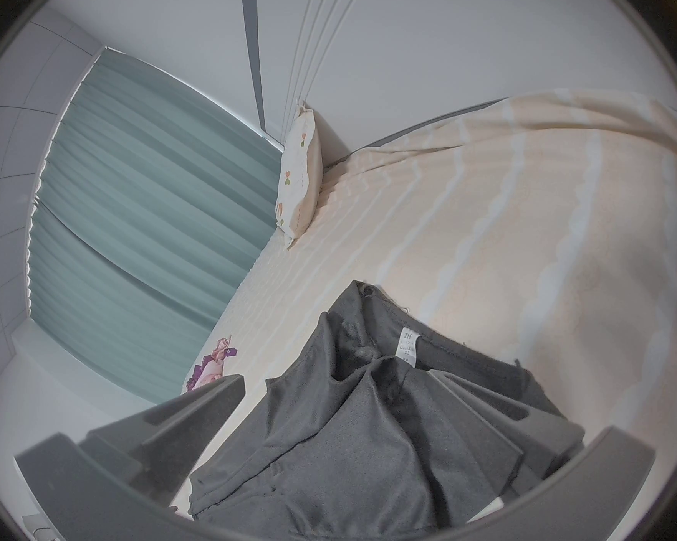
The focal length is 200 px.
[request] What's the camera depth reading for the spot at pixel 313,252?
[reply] About 435 millimeters.
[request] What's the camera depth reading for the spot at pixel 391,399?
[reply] About 125 millimeters.
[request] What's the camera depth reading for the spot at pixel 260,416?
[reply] About 230 millimeters.
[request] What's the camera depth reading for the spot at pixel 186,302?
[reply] About 1454 millimeters.
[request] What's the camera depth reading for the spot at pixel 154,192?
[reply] About 1108 millimeters.
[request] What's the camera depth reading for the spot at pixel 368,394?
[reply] About 128 millimeters.
